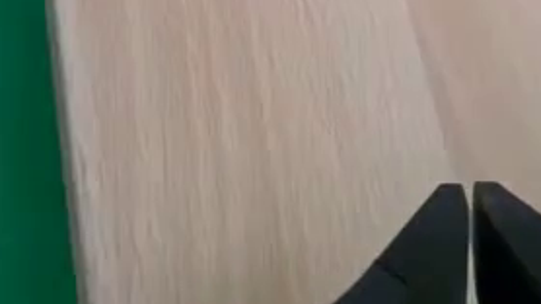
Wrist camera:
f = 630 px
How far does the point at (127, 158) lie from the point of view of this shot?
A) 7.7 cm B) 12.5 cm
B
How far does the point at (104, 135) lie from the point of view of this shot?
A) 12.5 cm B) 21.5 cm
A
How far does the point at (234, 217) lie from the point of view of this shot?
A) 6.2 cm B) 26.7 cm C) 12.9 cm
C
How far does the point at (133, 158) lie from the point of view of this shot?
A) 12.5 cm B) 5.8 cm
A
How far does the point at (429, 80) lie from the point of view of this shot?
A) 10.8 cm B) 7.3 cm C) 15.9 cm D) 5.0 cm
C
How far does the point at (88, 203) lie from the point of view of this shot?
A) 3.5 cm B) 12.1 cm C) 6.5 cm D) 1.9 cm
B
